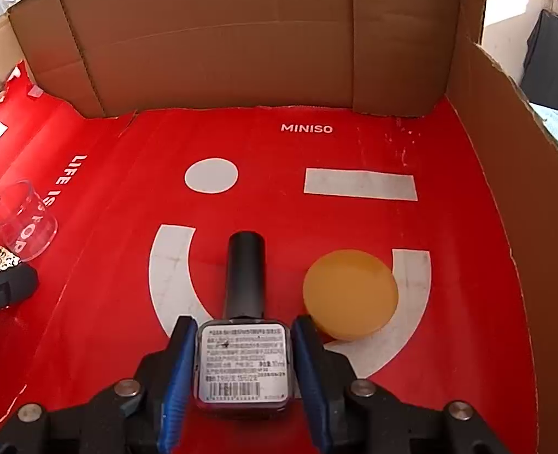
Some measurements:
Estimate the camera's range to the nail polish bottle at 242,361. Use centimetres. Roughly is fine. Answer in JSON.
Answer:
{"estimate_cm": 10}
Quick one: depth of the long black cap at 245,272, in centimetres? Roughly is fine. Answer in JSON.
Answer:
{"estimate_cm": 14}
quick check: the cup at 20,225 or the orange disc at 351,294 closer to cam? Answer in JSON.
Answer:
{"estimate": "orange disc"}
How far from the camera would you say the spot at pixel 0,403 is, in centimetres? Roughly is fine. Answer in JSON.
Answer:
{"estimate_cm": 10}
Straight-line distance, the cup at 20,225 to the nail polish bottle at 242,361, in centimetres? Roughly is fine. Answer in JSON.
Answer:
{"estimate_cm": 15}
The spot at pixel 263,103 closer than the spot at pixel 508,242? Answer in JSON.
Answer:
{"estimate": false}
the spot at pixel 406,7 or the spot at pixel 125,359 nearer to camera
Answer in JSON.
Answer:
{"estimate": "spot at pixel 125,359"}
